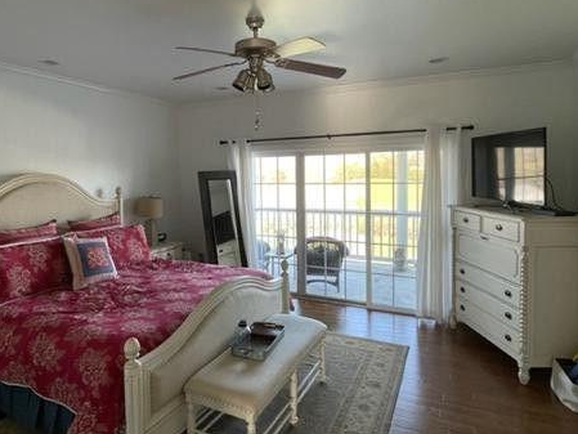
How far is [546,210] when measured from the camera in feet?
10.7

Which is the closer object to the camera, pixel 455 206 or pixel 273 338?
pixel 273 338

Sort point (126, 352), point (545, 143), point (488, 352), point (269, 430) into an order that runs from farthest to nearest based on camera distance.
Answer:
point (488, 352) → point (545, 143) → point (269, 430) → point (126, 352)

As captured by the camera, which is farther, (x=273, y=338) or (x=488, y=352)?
(x=488, y=352)

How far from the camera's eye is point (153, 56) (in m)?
2.98

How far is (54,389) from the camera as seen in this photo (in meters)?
1.97

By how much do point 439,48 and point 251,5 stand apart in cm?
175

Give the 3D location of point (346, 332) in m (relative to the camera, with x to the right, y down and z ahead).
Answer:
(0.54, 1.11, 4.00)

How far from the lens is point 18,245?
2.70 metres

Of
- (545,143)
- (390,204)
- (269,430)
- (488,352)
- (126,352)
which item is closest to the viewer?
(126,352)

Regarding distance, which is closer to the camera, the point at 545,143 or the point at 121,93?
the point at 545,143

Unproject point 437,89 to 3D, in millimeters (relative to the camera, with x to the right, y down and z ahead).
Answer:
(1497, -1323, 4149)

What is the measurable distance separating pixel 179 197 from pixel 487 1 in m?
4.18

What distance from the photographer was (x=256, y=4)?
6.96ft

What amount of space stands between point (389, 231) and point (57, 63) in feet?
12.3

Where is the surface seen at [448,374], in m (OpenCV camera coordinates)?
(1.21, 1.20, 3.30)

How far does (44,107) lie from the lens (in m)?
3.40

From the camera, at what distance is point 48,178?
11.0 ft

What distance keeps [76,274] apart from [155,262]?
0.87 m

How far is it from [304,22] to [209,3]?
0.67m

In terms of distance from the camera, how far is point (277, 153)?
4873mm

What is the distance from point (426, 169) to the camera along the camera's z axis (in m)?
4.16

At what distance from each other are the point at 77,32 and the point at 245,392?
2.47m
